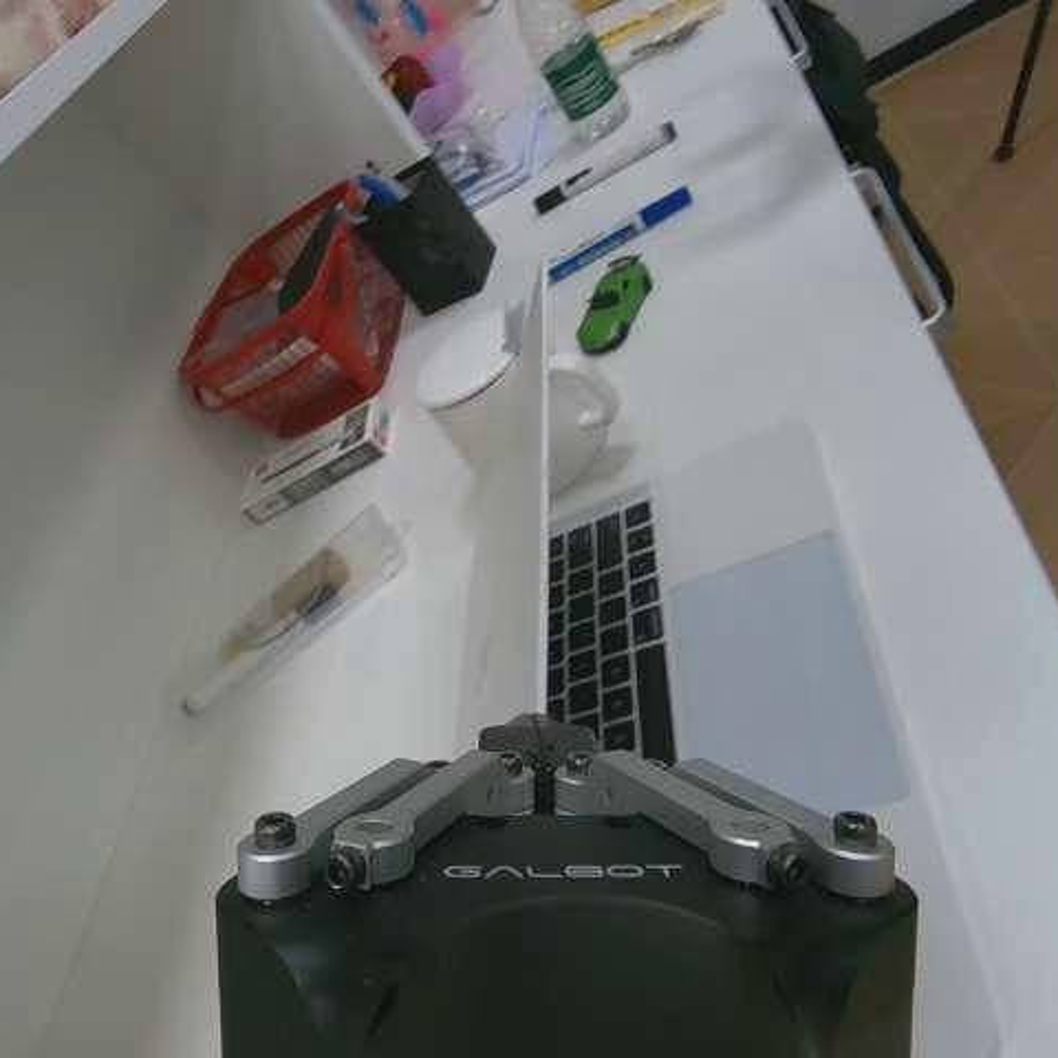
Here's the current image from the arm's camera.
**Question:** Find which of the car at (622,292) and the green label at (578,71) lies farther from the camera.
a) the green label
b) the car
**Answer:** a) the green label

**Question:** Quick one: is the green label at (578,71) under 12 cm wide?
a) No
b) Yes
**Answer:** b) Yes

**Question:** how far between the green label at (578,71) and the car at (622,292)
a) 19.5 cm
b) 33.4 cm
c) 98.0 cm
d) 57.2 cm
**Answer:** b) 33.4 cm

